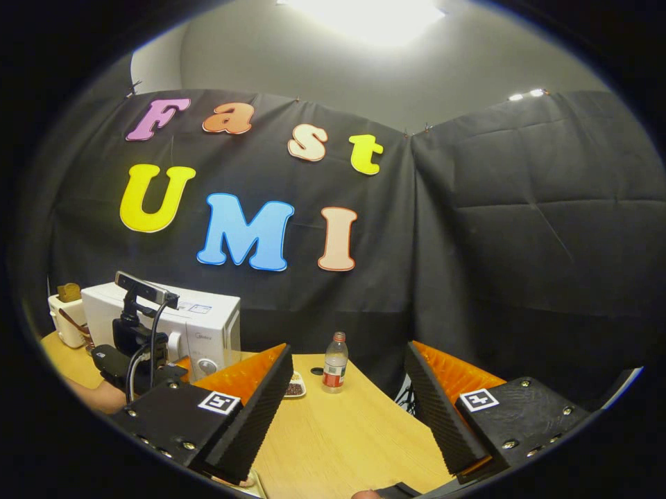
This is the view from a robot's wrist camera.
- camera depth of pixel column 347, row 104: 1242mm
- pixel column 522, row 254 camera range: 524mm
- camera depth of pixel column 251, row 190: 798mm
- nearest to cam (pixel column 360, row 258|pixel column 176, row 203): Pixel column 176, row 203
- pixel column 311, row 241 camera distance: 865mm
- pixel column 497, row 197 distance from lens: 616mm
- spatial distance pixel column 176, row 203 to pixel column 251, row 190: 313mm
